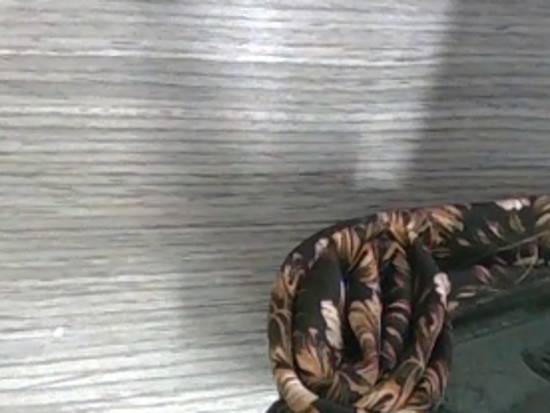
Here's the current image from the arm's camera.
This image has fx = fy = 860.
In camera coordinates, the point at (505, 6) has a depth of 171 mm.
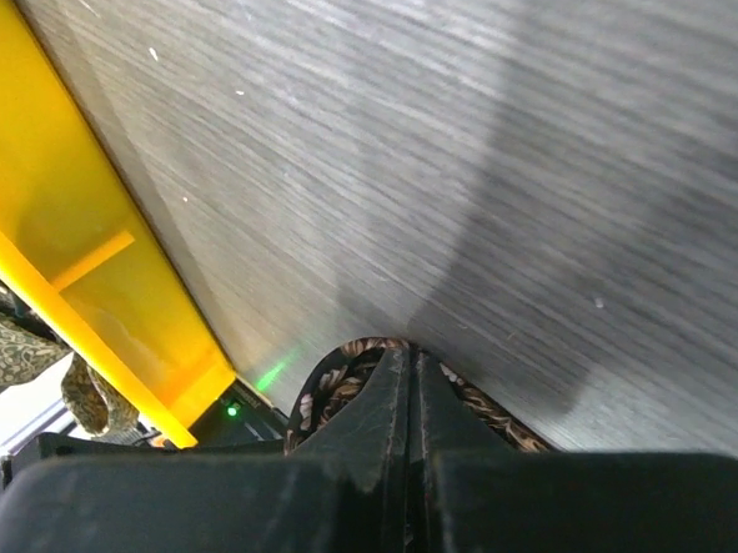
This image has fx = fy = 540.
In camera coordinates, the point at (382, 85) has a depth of 91 mm.
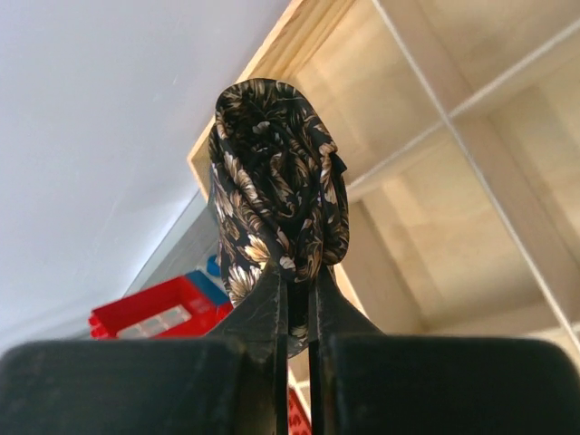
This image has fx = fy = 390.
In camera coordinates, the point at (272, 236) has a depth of 125 mm.
